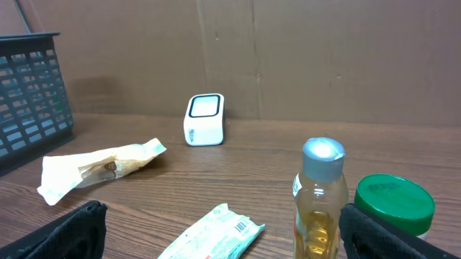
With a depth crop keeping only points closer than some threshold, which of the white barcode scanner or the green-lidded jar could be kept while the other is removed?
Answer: The green-lidded jar
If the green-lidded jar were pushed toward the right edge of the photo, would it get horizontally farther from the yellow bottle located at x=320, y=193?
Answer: Yes
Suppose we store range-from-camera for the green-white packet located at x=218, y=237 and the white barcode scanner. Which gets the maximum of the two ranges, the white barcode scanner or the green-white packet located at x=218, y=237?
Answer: The white barcode scanner
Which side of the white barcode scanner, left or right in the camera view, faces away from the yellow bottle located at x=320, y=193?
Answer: Left
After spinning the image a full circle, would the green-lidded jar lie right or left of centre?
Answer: Right
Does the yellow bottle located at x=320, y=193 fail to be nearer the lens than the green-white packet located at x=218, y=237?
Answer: No
